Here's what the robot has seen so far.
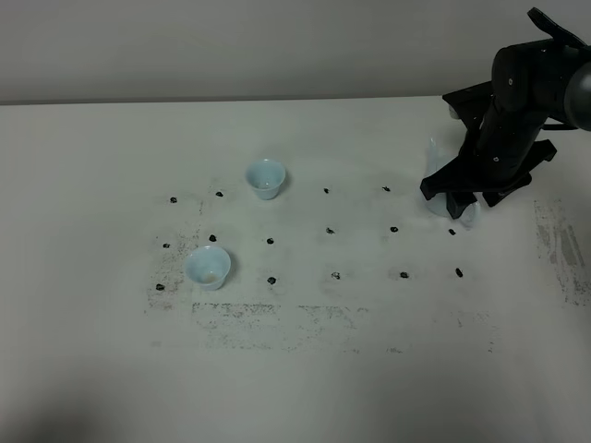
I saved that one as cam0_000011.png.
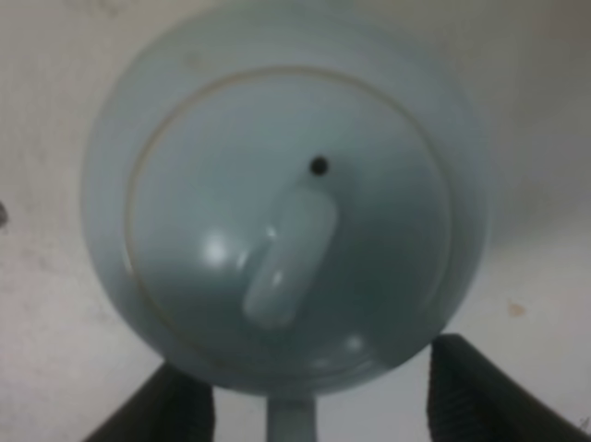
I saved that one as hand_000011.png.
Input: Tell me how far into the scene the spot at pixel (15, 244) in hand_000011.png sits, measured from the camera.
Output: 0.165 metres
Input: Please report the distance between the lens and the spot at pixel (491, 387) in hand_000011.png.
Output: 0.092 metres
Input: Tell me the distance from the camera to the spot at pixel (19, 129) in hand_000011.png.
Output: 0.156 metres
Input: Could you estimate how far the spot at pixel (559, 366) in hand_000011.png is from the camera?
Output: 0.185 metres
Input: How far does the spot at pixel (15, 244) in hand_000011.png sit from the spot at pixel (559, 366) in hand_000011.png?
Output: 0.173 metres
